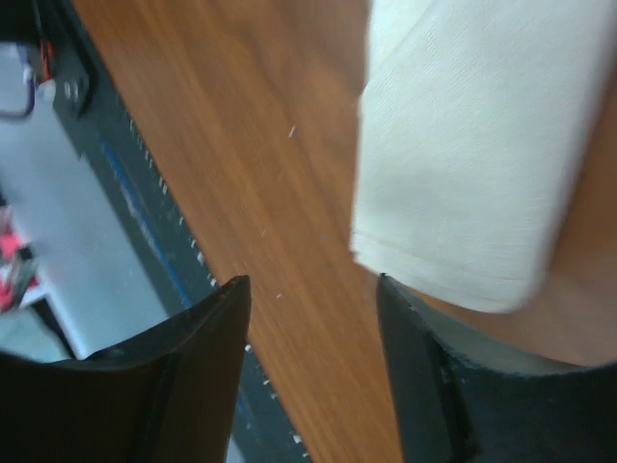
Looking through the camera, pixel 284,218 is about 25.0 cm away.
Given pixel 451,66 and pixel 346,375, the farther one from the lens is pixel 346,375.
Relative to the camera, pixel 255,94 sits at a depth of 22.9 cm.
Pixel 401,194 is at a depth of 16.3 cm.
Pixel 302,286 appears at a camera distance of 26.2 cm.
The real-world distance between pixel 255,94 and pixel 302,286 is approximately 12.8 cm.
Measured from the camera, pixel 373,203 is 17.6 cm away.
